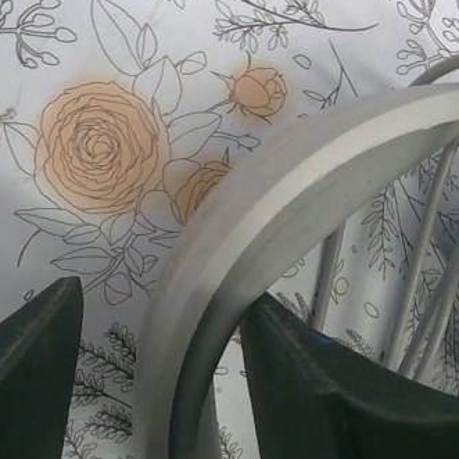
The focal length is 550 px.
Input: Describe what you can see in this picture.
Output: A pale grey curved object with a wide rim and thin bars sits on a white surface printed with line-drawn flowers and leaves. Some of the flowers are coloured soft orange. Two dark gripper fingers reach in from the bottom, one on each side of the curved rim.
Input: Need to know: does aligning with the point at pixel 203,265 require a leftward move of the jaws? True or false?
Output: False.
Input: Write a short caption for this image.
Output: A gripper's dark fingers straddle the curved rim of a grey barred object on a floral surface.
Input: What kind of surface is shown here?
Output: A white surface with a floral print
